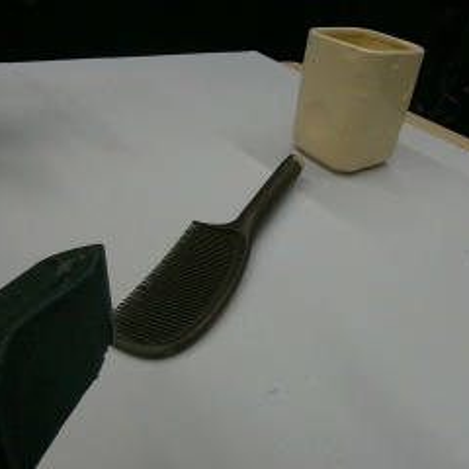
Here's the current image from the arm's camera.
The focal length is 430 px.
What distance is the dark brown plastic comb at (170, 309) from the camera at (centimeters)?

Looks like 22.6 cm.

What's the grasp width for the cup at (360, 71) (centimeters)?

Something like 9.8 cm.

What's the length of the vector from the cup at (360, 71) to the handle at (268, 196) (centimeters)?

The distance is about 12.3 cm.

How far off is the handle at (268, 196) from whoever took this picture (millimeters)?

It's roughly 313 mm from the lens.

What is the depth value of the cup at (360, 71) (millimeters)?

Close to 330 mm.

